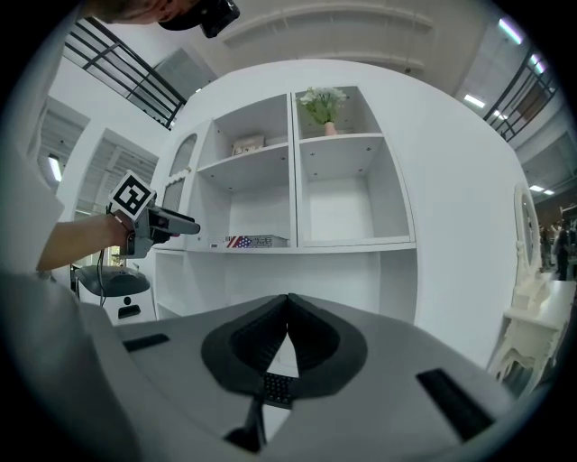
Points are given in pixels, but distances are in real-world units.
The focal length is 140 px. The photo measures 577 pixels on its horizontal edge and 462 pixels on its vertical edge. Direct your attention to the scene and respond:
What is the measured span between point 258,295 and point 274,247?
332 mm

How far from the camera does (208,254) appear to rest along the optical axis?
1.681 ft

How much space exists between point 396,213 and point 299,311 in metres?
0.369

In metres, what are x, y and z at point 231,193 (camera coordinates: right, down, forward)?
(-0.301, -0.189, 0.679)

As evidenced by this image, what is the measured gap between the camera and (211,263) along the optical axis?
52.4 cm

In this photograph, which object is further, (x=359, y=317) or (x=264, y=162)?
(x=264, y=162)

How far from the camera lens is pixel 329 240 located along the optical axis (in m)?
0.308

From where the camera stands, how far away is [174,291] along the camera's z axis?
54.0 cm

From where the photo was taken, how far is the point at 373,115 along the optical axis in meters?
0.316

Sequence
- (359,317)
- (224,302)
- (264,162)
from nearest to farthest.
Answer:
(359,317) < (264,162) < (224,302)

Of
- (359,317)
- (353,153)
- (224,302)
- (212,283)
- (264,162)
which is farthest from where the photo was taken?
(224,302)

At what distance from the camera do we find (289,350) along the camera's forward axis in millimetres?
457

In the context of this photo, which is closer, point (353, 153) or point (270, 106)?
point (353, 153)

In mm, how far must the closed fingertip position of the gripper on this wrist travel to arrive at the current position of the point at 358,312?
62

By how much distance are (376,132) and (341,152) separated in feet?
0.444

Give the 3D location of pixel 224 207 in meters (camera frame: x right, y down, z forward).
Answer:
(-0.312, -0.109, 0.634)

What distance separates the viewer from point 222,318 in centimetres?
6.5

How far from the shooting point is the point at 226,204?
64.6 centimetres

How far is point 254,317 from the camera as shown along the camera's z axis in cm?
7.0

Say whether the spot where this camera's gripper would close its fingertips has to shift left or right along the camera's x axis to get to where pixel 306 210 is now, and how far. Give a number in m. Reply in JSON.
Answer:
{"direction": "right", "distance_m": 0.059}

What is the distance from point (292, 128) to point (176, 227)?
1.409 ft

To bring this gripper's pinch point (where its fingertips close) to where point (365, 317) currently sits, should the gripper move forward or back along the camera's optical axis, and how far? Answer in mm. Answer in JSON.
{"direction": "back", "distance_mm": 40}

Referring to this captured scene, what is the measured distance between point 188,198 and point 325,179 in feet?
1.824

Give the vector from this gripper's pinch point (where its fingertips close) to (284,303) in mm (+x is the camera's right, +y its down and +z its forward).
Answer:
(4, 4, -9)

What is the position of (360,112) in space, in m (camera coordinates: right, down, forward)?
(0.287, -0.465, 0.403)

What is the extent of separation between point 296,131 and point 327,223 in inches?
14.01

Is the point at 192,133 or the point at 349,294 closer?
the point at 349,294
